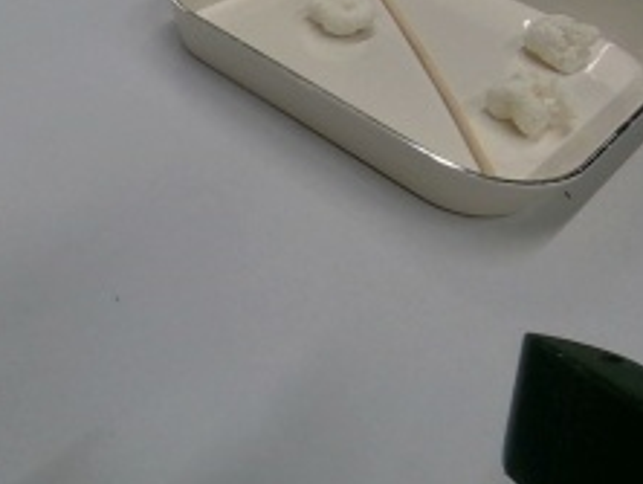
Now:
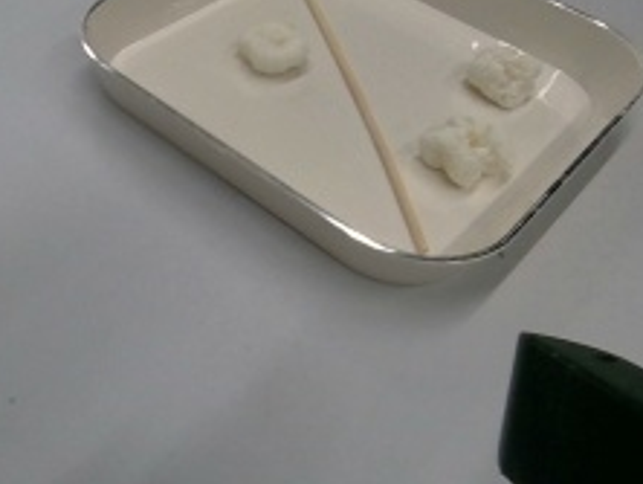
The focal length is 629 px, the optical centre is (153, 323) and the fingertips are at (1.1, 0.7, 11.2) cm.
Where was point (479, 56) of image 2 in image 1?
[537, 24]
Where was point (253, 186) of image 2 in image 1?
[335, 121]
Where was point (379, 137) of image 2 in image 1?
[445, 91]
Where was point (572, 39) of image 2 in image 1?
[623, 14]
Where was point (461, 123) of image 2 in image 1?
[527, 77]
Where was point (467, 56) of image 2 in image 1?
[523, 28]
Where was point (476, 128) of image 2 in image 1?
[541, 82]
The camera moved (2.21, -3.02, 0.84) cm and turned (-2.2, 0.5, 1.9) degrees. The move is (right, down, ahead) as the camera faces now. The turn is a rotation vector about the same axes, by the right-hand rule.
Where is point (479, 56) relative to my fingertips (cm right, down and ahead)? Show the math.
In image 1: (537, 24)
Lens distortion: small
With the camera's turn undone = (537, 24) rotated by (2.2, -0.5, -1.9) degrees = (526, -17)
Parallax in y = -17 − 56 = -73 px
Pixels from centre = -17 − 323 = -340 px
Depth = (focal length × move down − pixels from centre × move ahead) / parallax = (629 × (-3.02) − (-340) × 0.84) / (-73) = (-1899.58 − (-285.6)) / (-73) = -1613.98 / (-73) = 22.1 cm
Right of the camera ≈ 11.6 cm
Down from the camera ≈ -9.5 cm
Offset = (right, down, depth) − fingertips = (11.6, -9.5, 22.1) − (1.1, 0.7, 11.2) = (10.5, -10.2, 10.9) cm
Between the fingers? no
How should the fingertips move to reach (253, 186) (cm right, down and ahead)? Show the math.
In image 1: (335, 121)
Lens distortion: small
With the camera's turn undone = (335, 121) rotated by (2.2, -0.5, -1.9) degrees = (324, 89)
Parallax in y = 89 − 186 = -97 px
Pixels from centre = 89 − 323 = -234 px
Depth = (focal length × move down − pixels from centre × move ahead) / parallax = (629 × (-3.02) − (-234) × 0.84) / (-97) = (-1899.58 − (-196.56)) / (-97) = -1703.02 / (-97) = 17.6 cm
Right of the camera = (x − centre x) × depth / focal length = (253 − 153) × 17.6 / 629 = 2.8 cm
Down from the camera = (y − centre y) × depth / focal length = (186 − 323) × 17.6 / 629 = -3.8 cm
Offset = (right, down, depth) − fingertips = (2.8, -3.8, 17.6) − (1.1, 0.7, 11.2) = (1.7, -4.5, 6.4) cm
Between the fingers? no
